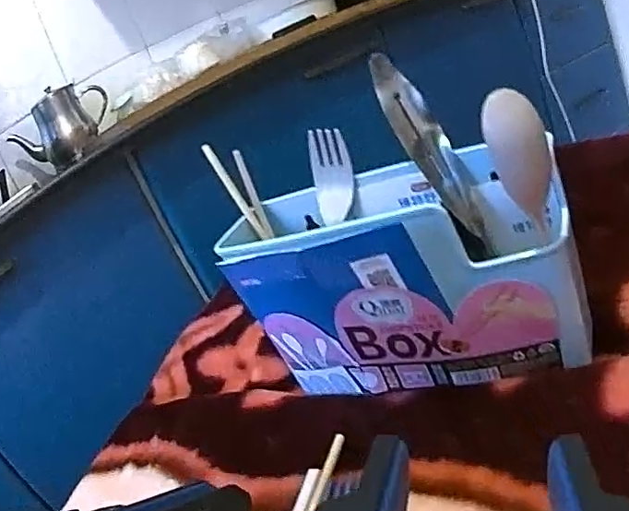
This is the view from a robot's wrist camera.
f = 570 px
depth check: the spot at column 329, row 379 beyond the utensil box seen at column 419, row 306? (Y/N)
Y

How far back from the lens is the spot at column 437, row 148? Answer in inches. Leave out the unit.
11.6

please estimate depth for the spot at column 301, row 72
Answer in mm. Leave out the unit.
856

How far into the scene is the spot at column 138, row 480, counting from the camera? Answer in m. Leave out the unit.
0.366

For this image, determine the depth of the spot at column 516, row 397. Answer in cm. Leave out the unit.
26.7

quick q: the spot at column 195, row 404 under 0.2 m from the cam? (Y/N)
N

